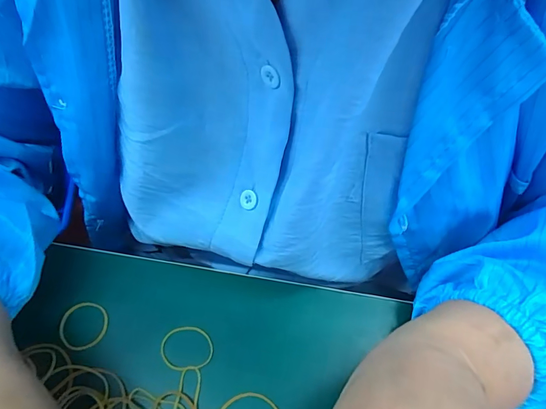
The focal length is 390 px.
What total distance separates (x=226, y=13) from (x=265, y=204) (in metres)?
0.105

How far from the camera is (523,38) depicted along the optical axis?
147 millimetres

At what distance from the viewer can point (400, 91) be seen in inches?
7.33

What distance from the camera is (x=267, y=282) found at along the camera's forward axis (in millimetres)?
293

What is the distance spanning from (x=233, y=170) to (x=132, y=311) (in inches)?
4.92

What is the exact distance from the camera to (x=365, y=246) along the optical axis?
0.258m

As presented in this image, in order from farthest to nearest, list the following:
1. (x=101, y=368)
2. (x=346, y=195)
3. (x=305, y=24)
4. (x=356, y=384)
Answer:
(x=101, y=368) → (x=346, y=195) → (x=305, y=24) → (x=356, y=384)

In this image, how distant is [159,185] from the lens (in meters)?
0.254

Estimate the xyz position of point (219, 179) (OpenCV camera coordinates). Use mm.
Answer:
(-34, -16, 249)

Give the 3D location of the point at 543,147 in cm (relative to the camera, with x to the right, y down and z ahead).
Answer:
(13.4, -2.9, 19.8)

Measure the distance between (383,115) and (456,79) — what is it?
3.6 centimetres

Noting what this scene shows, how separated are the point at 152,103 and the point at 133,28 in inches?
1.55

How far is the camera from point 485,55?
15.9 centimetres

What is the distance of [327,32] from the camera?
6.81 inches

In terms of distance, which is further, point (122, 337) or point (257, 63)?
point (122, 337)

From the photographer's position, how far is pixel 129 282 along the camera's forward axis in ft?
0.925

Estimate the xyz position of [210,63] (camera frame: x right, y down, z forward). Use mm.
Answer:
(-35, -78, 216)

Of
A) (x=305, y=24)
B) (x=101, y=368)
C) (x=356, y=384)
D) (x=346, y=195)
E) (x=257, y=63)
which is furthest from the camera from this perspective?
(x=101, y=368)

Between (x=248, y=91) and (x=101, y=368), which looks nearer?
(x=248, y=91)

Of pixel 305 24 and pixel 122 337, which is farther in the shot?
pixel 122 337

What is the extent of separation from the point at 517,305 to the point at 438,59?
11.8cm

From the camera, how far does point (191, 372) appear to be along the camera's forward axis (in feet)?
0.823

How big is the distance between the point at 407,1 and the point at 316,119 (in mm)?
66
